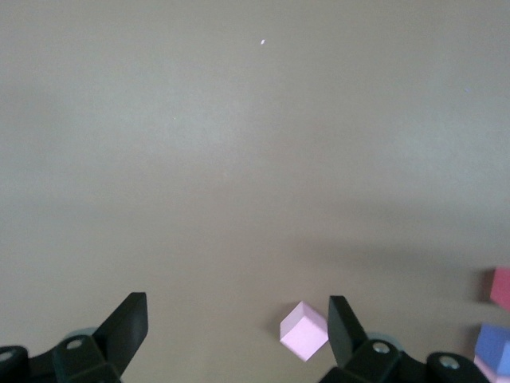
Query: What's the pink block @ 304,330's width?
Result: That'd be about 7.6 cm.
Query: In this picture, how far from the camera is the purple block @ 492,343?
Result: The camera is 53.3 cm from the purple block @ 492,343.
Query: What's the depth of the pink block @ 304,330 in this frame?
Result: Its depth is about 53.1 cm.
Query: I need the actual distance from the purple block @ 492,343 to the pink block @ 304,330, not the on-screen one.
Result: Approximately 32.9 cm.
